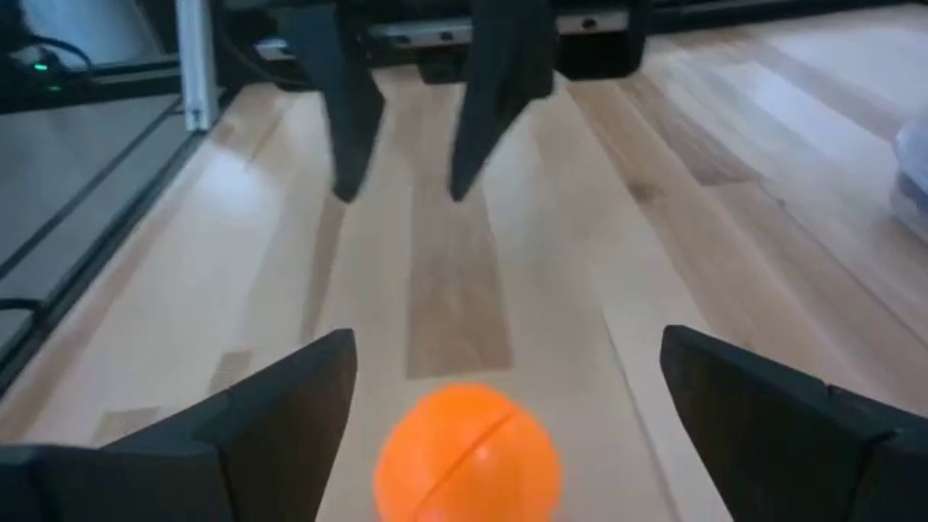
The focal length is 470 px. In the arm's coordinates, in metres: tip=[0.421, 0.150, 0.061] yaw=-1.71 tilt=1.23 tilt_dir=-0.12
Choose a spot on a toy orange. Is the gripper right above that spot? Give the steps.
Toy orange: at (469, 466)
Where the gripper would land: (512, 416)
Error right in the image ≈ -0.011 m
Error up in the image ≈ -0.016 m
Image right, in the arm's axes = (cos(yaw), sin(yaw)) = (cos(-1.71), sin(-1.71)) = (-0.139, -0.990)
Image up, in the arm's axes = (-sin(yaw), cos(yaw)) = (0.990, -0.139)
Move = error right × image right + error up × image up = -0.011 × (-0.139, -0.990) + (-0.016) × (0.990, -0.139) = (-0.014, 0.013) m
Goal = tip + move = (0.421, 0.150) + (-0.014, 0.013) = (0.407, 0.163) m
Distance to move = √((-0.014)² + 0.013²) = 0.019 m
Lined up (within 0.02 m)? 0.019 < 0.02, so yes
